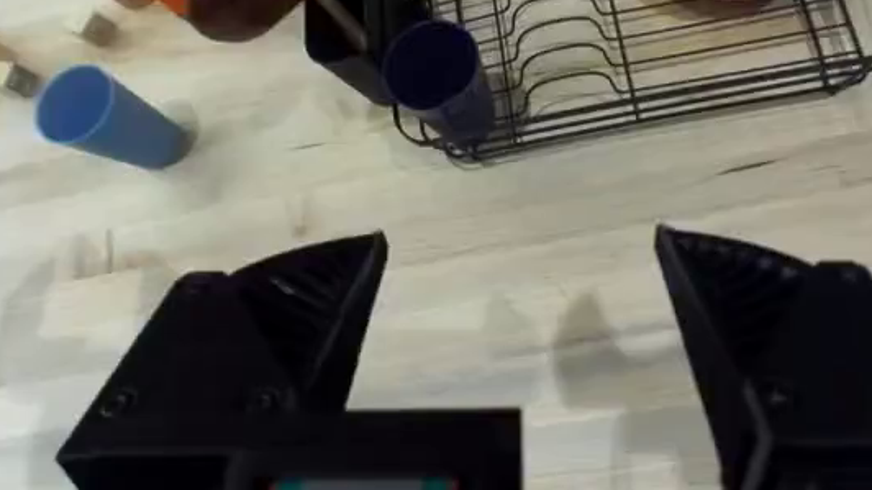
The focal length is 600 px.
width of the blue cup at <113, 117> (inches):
2.5
